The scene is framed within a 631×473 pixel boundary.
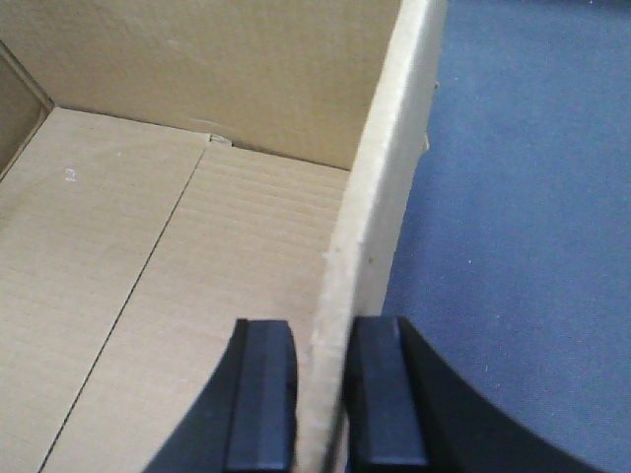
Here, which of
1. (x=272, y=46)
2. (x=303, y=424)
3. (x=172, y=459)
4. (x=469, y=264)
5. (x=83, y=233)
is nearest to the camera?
(x=172, y=459)

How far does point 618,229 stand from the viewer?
504mm

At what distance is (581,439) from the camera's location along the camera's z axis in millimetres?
408

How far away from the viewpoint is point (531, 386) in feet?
1.419

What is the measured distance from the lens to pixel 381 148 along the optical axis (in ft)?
0.333

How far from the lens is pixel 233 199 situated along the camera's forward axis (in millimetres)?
333

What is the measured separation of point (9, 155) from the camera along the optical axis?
0.367m

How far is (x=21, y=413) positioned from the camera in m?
0.286

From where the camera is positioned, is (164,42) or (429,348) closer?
(429,348)

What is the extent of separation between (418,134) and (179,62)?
0.184m

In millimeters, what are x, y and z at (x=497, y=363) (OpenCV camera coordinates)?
(166, 131, 444)

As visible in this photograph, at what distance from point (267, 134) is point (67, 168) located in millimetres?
158

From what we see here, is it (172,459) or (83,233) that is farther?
(83,233)

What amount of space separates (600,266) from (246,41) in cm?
41.3

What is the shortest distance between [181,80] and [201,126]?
4.3 cm

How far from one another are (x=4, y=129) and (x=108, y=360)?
191mm

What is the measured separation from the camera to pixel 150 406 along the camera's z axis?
27.5 cm

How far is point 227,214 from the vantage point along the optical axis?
12.87 inches

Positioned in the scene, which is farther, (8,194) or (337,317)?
(8,194)

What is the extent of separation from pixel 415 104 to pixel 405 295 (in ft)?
1.147

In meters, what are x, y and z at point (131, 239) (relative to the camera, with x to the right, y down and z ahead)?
(-0.124, 0.014, 0.329)

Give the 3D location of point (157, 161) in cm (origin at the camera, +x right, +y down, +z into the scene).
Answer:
(-11.6, -4.3, 35.8)

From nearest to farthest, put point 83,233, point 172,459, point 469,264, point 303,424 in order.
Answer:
point 172,459 → point 303,424 → point 83,233 → point 469,264
